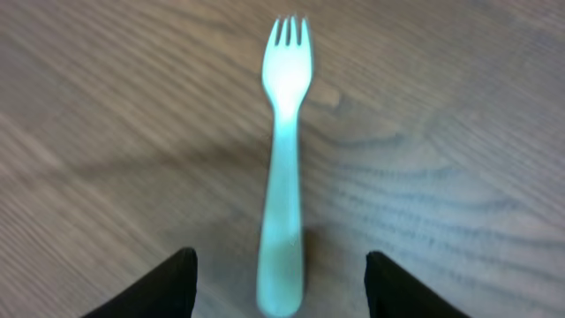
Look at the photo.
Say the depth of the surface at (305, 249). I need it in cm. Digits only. 14.5
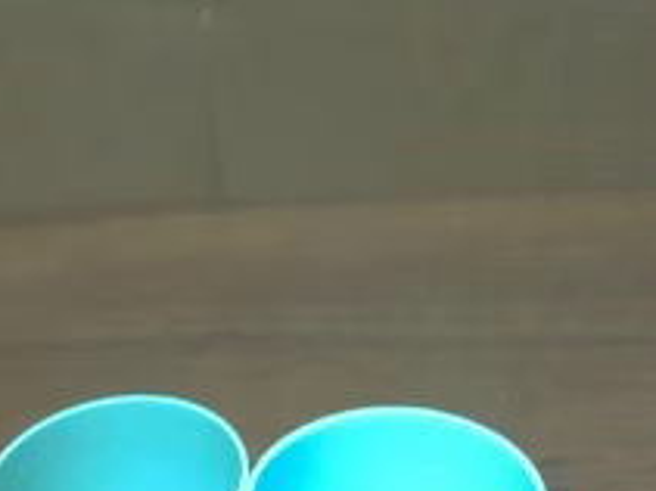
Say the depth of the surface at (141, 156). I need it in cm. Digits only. 62.1
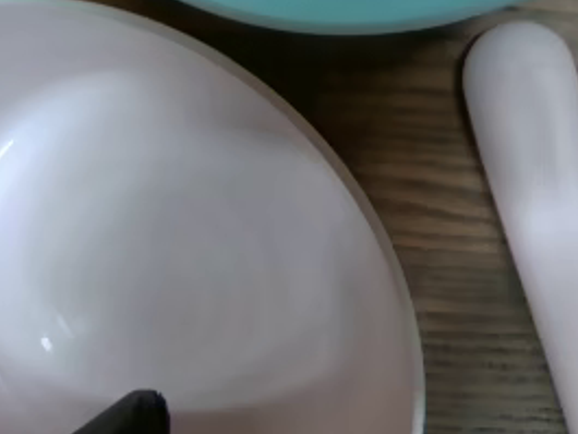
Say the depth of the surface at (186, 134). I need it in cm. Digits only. 15.3
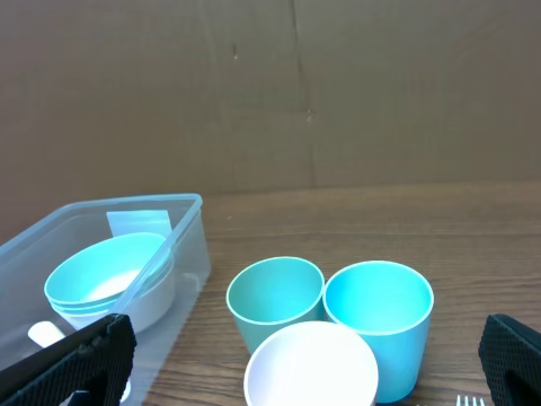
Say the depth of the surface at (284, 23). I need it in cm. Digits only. 52.5
